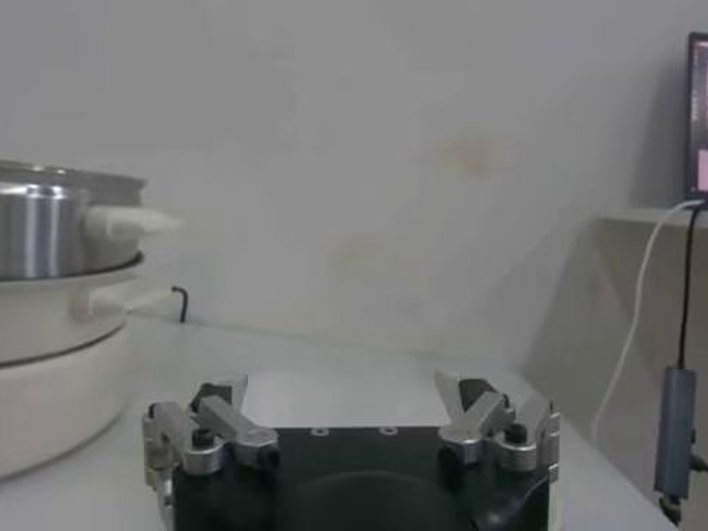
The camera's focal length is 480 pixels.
Input: Of the surface at <413, 498> and the surface at <629, 270>, which is a longer way from the camera?
Output: The surface at <629, 270>
Input: Of the surface at <100, 302> and the surface at <691, 52>, which is a longer way from the camera?
Output: The surface at <691, 52>
Input: In this picture, how far from the camera is the surface at <326, 257>? [cm]
Output: Around 75.4 cm
Input: What's the camera depth reading for the surface at <489, 254>? [cm]
Output: Around 78.3 cm
Input: Measure the straight-line distance from the surface at <489, 254> to the surface at <100, 302>. [cm]
Output: Around 60.6 cm
Input: Does the gap between the lens and the surface at <467, 182> exceed 200 cm?
Output: No
Input: Estimate the distance that separates the surface at <326, 257> and the surface at <413, 498>. [cm]
Output: Around 62.9 cm
Input: Measure the surface at <467, 182> to the surface at <691, 52>, straight line. [cm]
Output: Around 36.2 cm
